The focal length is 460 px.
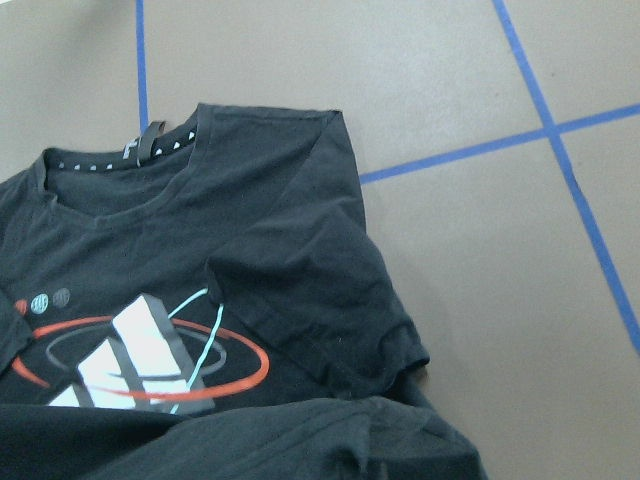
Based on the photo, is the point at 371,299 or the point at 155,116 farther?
the point at 155,116

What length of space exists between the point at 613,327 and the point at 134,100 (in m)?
0.524

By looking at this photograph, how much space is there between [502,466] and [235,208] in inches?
12.40

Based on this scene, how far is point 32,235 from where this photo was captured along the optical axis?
47.9cm

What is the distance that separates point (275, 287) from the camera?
418mm

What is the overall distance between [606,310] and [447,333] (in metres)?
0.123

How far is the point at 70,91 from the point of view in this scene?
0.554 metres

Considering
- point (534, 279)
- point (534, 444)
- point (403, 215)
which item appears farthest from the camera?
point (403, 215)

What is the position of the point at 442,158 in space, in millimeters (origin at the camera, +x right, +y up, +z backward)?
(113, 75, -432)

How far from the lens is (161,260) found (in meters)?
0.447

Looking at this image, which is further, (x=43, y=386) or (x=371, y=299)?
(x=43, y=386)

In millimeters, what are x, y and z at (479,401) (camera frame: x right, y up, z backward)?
(122, -126, -356)

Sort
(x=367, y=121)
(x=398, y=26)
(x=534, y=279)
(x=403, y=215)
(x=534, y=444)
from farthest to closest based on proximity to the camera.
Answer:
(x=398, y=26), (x=367, y=121), (x=403, y=215), (x=534, y=279), (x=534, y=444)

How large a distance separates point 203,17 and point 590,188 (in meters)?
0.460

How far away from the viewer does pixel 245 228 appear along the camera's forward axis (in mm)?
444

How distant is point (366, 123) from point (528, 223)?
180 millimetres

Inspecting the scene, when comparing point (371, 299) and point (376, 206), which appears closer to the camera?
point (371, 299)

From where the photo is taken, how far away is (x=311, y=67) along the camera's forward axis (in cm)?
49.8

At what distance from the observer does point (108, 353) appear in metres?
0.425

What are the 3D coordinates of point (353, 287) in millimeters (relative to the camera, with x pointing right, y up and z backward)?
(28, -43, -403)

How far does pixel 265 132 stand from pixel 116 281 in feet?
0.684

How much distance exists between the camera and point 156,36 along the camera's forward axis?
1.827 ft

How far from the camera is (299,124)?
0.472m
